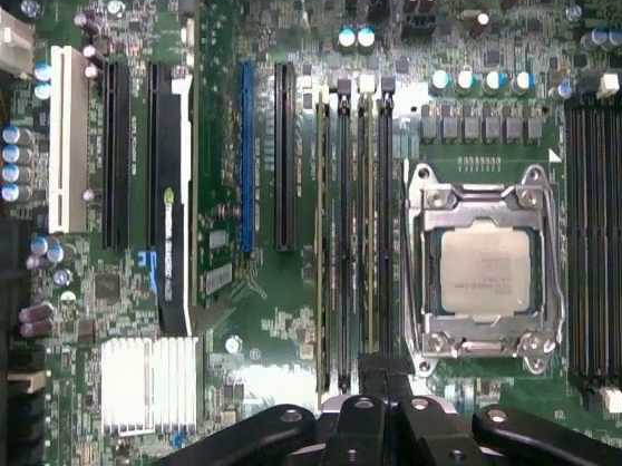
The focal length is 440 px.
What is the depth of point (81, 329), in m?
0.210
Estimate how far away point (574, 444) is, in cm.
9.1
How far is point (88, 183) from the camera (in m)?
0.214
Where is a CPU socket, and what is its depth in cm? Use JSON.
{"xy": [482, 275], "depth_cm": 21.1}
